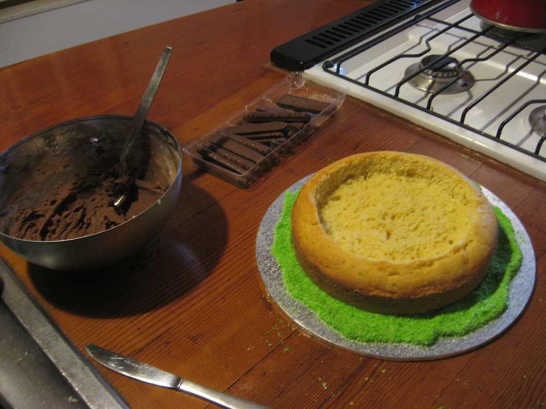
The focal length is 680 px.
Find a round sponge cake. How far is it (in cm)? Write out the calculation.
Location: (393, 232)
Edge pixels: (292, 218), (494, 245)
Span in the image = √((494 − 292)² + (245 − 218)²) = 204 px
Actual span ≈ 20.6 cm
Depth = focal length × actual span ÷ span in the image = 680 × 20.6 ÷ 204 = 68.7 cm
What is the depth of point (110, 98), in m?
1.000
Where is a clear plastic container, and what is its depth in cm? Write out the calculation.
Location: (281, 148)
Edge pixels: (204, 170), (338, 89)
Span in the image = √((338 − 204)² + (170 − 89)²) = 157 px
Actual span ≈ 20.8 cm
Depth = focal length × actual span ÷ span in the image = 680 × 20.8 ÷ 157 = 90.1 cm
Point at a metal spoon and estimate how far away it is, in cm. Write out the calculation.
Location: (140, 120)
Edge pixels: (116, 210), (165, 46)
Span in the image = √((165 − 116)² + (210 − 46)²) = 171 px
Actual span ≈ 18.8 cm
Depth = focal length × actual span ÷ span in the image = 680 × 18.8 ÷ 171 = 74.8 cm
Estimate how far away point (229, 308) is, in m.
0.687
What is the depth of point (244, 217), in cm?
78.5
